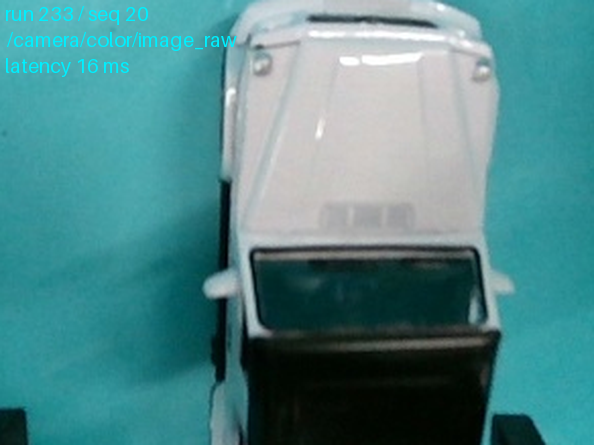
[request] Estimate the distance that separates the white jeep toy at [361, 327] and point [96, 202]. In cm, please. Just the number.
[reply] 6.8
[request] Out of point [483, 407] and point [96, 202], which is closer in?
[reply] point [483, 407]
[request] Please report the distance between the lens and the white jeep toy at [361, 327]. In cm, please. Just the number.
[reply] 13.2
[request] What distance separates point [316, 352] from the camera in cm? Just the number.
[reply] 12.9
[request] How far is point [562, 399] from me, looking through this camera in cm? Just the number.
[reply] 20.9
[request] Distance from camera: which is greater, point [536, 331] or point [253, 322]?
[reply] point [536, 331]
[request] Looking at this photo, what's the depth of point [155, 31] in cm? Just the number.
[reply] 15.5
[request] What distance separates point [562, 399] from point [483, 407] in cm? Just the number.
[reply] 8.1
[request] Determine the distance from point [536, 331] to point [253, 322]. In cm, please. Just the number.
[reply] 9.5
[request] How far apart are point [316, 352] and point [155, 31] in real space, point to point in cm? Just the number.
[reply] 7.1
